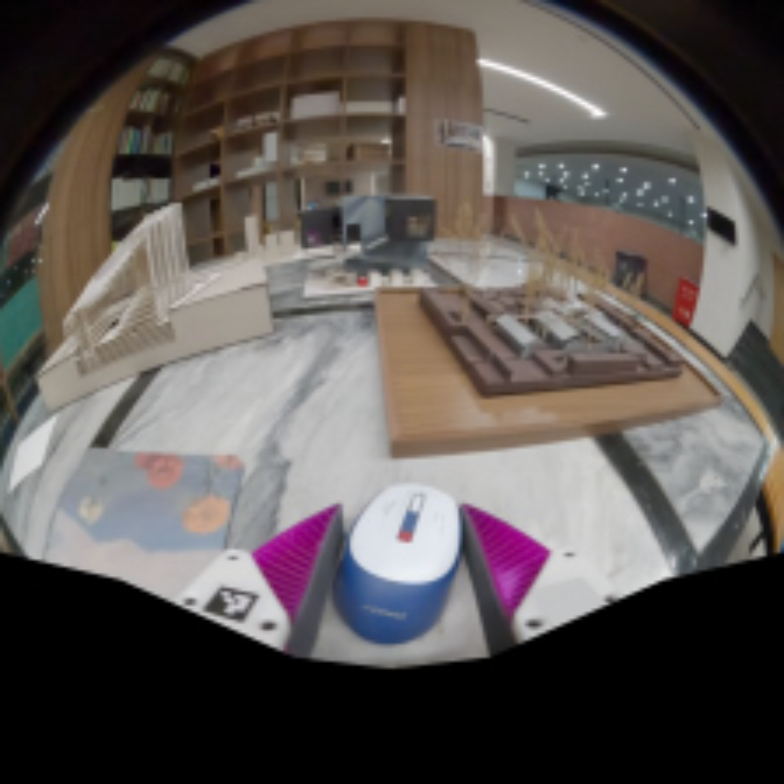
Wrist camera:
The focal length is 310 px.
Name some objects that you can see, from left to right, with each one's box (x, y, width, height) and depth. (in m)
computer monitor: [301, 206, 42, 42]; 0.636 m
wooden board: [374, 290, 347, 168]; 0.295 m
computer monitor: [385, 196, 49, 46]; 0.543 m
brown architectural model: [420, 273, 262, 123]; 0.348 m

